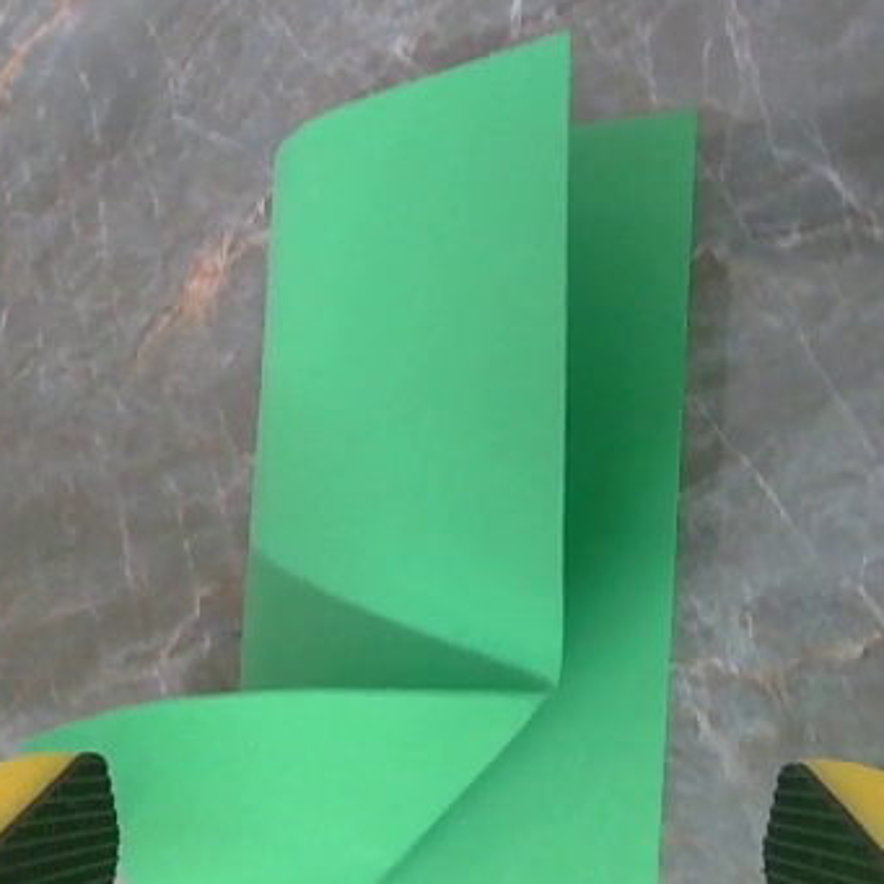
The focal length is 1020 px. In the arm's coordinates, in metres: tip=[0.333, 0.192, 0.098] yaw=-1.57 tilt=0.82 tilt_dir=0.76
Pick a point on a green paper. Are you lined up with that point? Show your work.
Green paper: pixel (390, 846)
Where the gripper would land if lowered vertically: (750, 689)
Offset right in the picture ≈ -0.058 m
Offset up in the picture ≈ -0.030 m
Picture right, in the arm's axes = (cos(yaw), sin(yaw)) = (cos(-1.57), sin(-1.57)) = (0.001, -1.000)
Picture up, in the arm's axes = (-sin(yaw), cos(yaw)) = (1.000, 0.001)
Move = offset right · picture right + offset up · picture up = -0.058 · (0.001, -1.000) + (-0.030) · (1.000, 0.001) = (-0.030, 0.058) m
Goal = tip + move = (0.333, 0.192) + (-0.030, 0.058) = (0.303, 0.250) m
Length of the move = √((-0.030)² + 0.058²) = 0.065 m
Lined up (within 0.02 m)? 0.065 ≥ 0.02, so no
